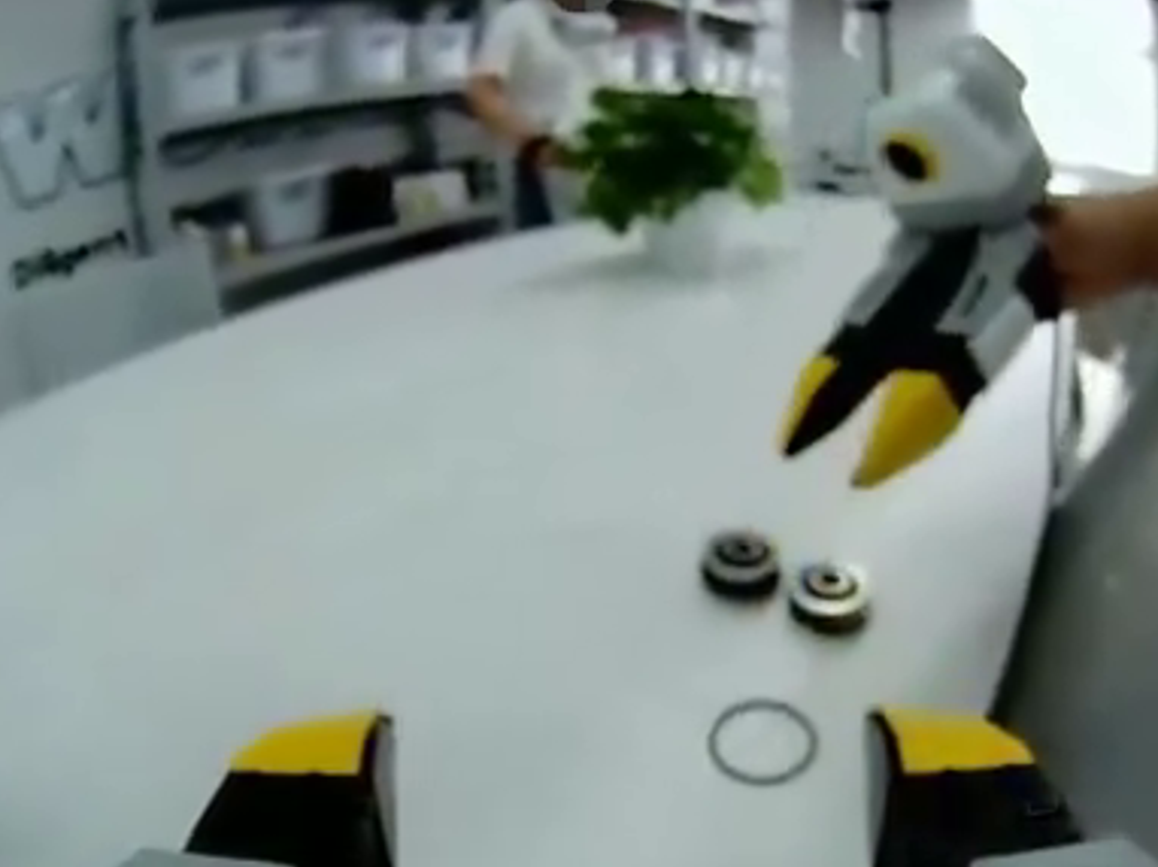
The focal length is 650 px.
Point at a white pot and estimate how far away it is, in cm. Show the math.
Position in the image: (686, 247)
Opposite edges: (644, 236), (729, 236)
Size in the image = 729 - 644 = 85 px
Physical size ≈ 13.3 cm
Distance = focal length * physical size / size in the image = 650 * 13.3 / 85 = 101.7 cm
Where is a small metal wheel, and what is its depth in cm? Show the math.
Position in the image: (738, 559)
Opposite edges: (701, 566), (777, 566)
Size in the image = 777 - 701 = 76 px
Physical size ≈ 3.9 cm
Distance = focal length * physical size / size in the image = 650 * 3.9 / 76 = 33.4 cm
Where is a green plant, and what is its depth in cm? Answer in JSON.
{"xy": [650, 150], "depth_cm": 88.1}
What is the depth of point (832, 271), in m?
0.95
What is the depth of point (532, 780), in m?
0.23
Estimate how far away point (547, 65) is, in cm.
154.8
